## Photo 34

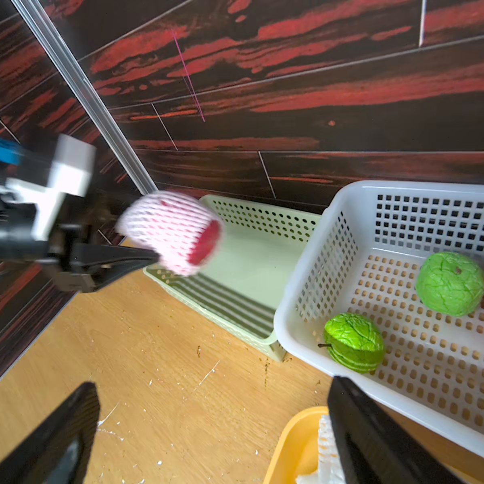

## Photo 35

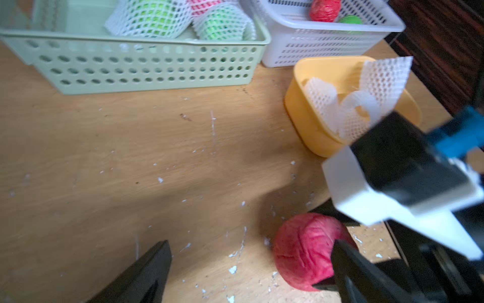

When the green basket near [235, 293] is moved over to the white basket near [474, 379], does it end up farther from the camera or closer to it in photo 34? Closer
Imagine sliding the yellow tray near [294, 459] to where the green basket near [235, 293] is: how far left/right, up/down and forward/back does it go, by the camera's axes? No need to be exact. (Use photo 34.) Left 42 mm, then up 126 mm, then forward 208 mm
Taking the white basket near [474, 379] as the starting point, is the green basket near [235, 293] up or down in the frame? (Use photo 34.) Up
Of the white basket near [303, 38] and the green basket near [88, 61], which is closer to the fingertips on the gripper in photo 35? The green basket
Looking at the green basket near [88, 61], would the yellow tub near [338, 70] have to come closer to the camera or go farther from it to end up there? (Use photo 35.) Closer
